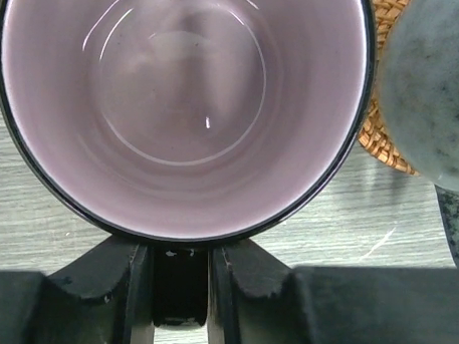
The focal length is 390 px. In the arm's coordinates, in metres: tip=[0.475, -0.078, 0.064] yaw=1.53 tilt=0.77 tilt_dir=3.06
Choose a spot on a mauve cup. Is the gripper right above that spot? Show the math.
Mauve cup: at (184, 60)
Going straight down, the gripper lands at: (180, 206)
Error right in the image ≈ 0.001 m
Error up in the image ≈ 0.055 m
Image right, in the arm's axes = (cos(yaw), sin(yaw)) = (cos(1.53), sin(1.53)) = (0.041, 0.999)
Image up, in the arm's axes = (-sin(yaw), cos(yaw)) = (-0.999, 0.041)
Move = error right × image right + error up × image up = 0.001 × (0.041, 0.999) + 0.055 × (-0.999, 0.041) = (-0.055, 0.003) m
New position = tip + move = (0.475, -0.078) + (-0.055, 0.003) = (0.420, -0.075) m
Length of the move = √((-0.055)² + 0.003²) = 0.055 m
Lined up (within 0.02 m)? 0.055 ≥ 0.02, so no
